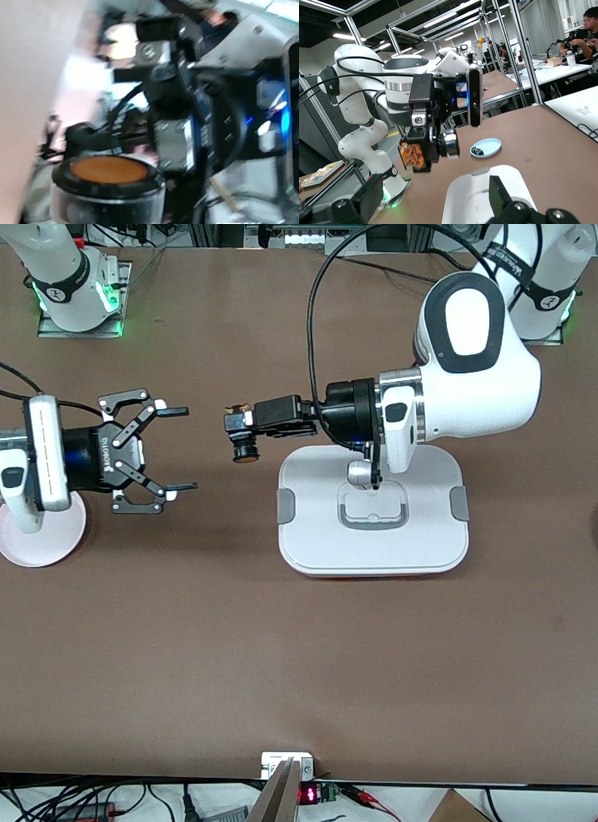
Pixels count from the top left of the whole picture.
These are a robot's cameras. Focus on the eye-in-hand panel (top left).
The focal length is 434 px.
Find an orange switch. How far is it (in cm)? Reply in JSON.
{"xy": [106, 212], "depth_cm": 12.0}
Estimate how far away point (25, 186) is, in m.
1.385
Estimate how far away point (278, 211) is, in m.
0.276
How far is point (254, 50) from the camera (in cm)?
27.7
